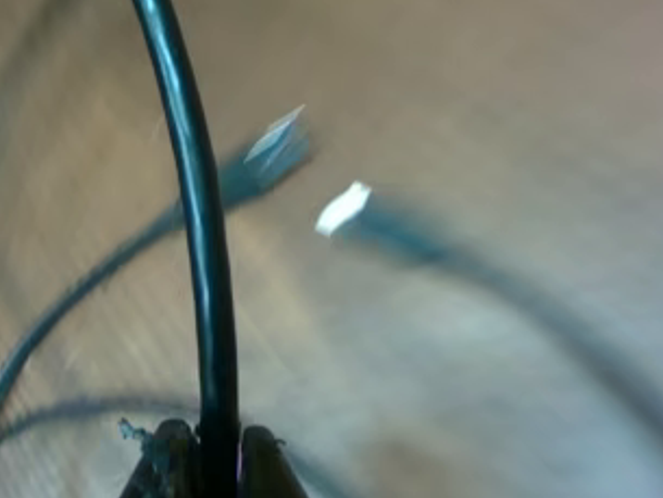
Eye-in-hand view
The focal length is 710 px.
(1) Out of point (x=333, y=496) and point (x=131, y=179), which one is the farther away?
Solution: point (x=131, y=179)
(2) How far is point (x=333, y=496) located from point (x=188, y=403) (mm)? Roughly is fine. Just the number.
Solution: 52
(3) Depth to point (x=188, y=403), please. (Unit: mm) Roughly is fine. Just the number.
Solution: 220
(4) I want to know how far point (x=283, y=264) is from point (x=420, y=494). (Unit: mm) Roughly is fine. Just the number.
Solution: 78
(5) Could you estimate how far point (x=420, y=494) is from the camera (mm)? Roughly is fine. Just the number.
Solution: 204
